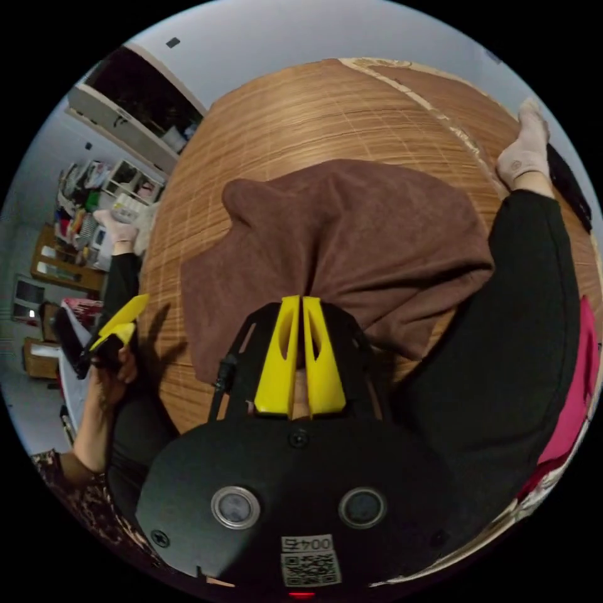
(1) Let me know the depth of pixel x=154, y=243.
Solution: Roughly 41.1 cm.
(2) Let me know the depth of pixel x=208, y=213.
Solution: Roughly 34.2 cm.
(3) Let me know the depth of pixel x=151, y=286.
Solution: Roughly 38.2 cm.
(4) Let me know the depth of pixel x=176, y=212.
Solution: Roughly 39.7 cm.
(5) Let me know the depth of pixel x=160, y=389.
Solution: Roughly 33.5 cm.
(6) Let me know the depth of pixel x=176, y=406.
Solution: Roughly 31.2 cm.
